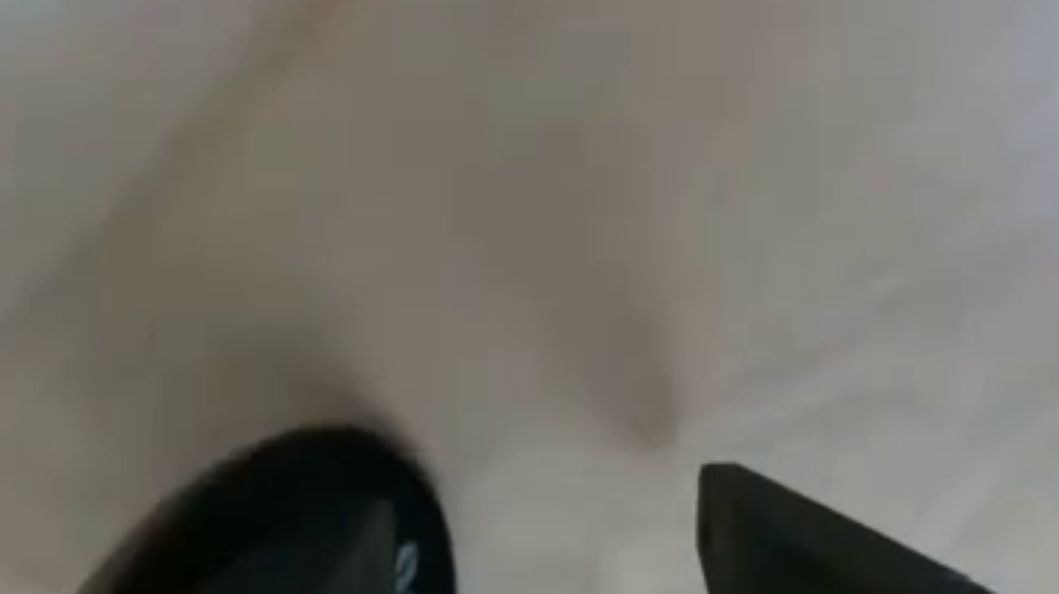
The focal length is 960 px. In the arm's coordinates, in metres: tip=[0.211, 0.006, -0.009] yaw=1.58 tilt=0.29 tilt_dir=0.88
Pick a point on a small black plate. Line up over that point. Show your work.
Small black plate: pixel (276, 480)
Where the gripper would land: (523, 470)
Gap right in the picture ≈ -0.029 m
Gap up in the picture ≈ 0.005 m
Picture right, in the arm's axes = (cos(yaw), sin(yaw)) = (cos(1.58), sin(1.58)) = (-0.009, 1.000)
Picture up, in the arm's axes = (-sin(yaw), cos(yaw)) = (-1.000, -0.009)
Move = gap right · picture right + gap up · picture up = -0.029 · (-0.009, 1.000) + 0.005 · (-1.000, -0.009) = (-0.005, -0.029) m
Goal = tip + move = (0.211, 0.006) + (-0.005, -0.029) = (0.206, -0.023) m
Distance to move = √((-0.005)² + (-0.029)²) = 0.029 m
Lined up before the move (within 0.02 m)? 0.029 ≥ 0.02, so no
